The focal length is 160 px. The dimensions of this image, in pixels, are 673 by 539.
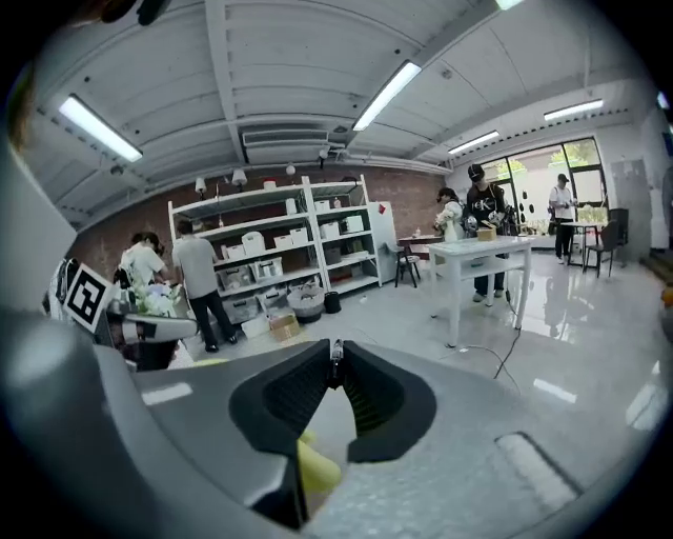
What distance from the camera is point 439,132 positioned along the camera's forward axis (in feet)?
7.598

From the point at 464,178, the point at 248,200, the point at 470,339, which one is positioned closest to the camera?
the point at 470,339

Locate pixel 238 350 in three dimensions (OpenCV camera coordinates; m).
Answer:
(-1.122, 0.950, 1.500)

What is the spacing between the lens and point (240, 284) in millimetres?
1926

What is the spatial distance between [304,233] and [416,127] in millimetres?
2890

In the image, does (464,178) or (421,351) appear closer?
(421,351)

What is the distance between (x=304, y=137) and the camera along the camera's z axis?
76.80 inches

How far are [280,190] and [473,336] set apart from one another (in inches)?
105.78

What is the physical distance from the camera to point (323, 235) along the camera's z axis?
2331mm

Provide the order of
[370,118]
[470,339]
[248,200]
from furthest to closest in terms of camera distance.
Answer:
[248,200]
[370,118]
[470,339]

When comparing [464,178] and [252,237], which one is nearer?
[252,237]

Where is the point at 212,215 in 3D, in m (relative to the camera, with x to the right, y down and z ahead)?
(-1.974, -0.797, 2.079)

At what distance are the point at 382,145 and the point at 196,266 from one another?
3839 mm

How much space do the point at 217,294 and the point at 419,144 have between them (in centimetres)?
463.7

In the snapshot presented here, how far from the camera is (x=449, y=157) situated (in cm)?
336.2

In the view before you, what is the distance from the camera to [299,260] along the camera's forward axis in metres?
2.676

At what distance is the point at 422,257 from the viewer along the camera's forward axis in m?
2.901

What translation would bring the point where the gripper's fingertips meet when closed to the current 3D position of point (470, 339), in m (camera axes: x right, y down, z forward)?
(1.103, 0.557, 0.912)

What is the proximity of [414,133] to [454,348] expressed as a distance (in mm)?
3632

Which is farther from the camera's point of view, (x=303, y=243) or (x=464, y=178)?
(x=464, y=178)

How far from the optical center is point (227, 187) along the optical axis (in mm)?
2169

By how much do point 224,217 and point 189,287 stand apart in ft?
4.512

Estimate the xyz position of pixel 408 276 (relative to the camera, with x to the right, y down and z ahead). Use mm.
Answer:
(1364, 206, 2916)

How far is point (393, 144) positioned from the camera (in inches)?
111.44

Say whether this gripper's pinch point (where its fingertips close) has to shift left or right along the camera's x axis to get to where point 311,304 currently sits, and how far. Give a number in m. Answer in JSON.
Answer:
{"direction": "left", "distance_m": 0.289}

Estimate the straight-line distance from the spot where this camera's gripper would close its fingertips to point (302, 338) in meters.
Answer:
1.707

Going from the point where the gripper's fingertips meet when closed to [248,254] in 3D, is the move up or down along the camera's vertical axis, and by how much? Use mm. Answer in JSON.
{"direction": "up", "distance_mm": 201}
